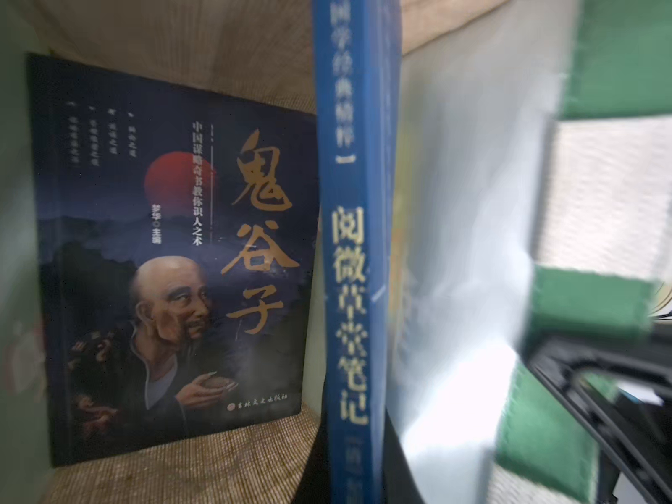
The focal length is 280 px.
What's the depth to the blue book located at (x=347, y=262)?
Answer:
4.6 centimeters.
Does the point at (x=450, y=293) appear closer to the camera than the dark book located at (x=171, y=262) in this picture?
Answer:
Yes.
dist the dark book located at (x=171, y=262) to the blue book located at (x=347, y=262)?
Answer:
16.6 centimeters.
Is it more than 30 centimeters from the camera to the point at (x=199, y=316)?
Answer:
No.
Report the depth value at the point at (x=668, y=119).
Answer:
6.1 centimeters.
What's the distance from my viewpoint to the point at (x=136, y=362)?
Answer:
18.1 centimeters.
